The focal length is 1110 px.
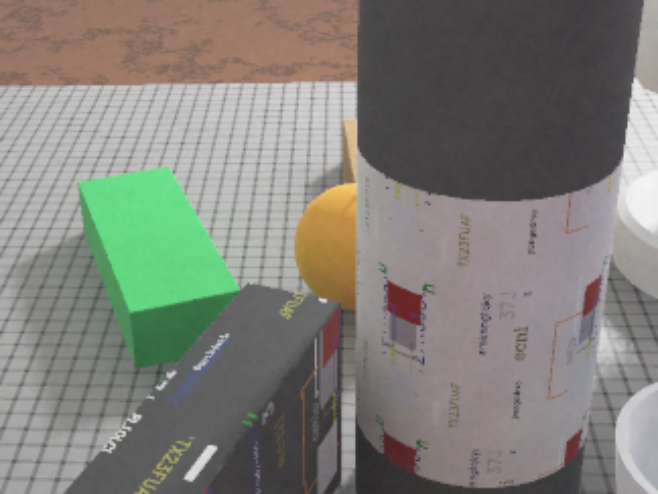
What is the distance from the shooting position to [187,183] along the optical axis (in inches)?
27.54

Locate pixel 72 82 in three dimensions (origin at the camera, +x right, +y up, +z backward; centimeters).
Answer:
(-58.8, 37.7, -250.3)

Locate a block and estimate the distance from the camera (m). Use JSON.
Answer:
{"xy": [155, 263], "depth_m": 0.553}

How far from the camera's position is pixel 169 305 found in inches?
20.49

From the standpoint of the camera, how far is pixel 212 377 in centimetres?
38.0

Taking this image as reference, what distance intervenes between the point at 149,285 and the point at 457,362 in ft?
0.667

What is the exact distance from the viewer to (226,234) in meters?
0.643

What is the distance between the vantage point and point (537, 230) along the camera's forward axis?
13.91 inches

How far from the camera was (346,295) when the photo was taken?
0.548 meters

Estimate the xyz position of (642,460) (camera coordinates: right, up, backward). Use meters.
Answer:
(0.100, -0.068, -0.370)

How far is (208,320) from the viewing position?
1.746ft

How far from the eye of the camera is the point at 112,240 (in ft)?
1.877
